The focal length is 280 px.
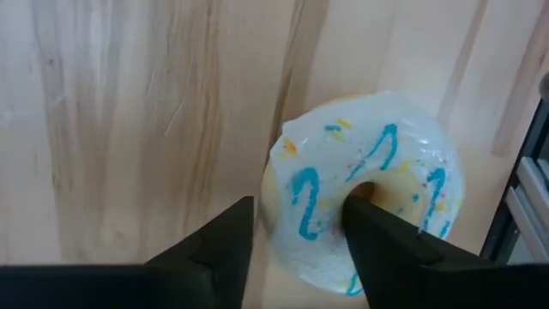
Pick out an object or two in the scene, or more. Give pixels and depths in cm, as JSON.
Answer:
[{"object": "bench", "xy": [129, 112], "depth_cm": 10.1}, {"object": "doughnut", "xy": [412, 163], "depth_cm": 9.6}]

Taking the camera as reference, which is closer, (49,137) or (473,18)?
(49,137)

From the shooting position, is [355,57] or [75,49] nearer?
[75,49]

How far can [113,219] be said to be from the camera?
0.11 meters

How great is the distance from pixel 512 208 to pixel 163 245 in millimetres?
181

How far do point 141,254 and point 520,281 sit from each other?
12.3cm

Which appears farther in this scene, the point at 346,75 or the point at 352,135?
the point at 346,75

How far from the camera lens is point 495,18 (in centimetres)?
13.2

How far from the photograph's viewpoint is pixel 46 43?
3.52 inches

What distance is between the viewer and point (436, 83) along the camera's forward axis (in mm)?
133

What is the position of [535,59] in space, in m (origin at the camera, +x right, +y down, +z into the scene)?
(0.137, -0.052, 0.146)

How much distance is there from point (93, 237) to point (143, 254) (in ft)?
0.07

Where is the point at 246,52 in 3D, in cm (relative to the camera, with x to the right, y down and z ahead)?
(-1.1, -4.0, 10.7)

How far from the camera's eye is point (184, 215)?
0.386 ft

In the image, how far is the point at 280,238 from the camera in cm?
10.0

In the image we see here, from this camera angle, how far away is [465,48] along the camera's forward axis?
132 mm

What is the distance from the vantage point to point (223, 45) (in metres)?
0.10

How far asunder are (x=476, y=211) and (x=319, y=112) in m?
0.14
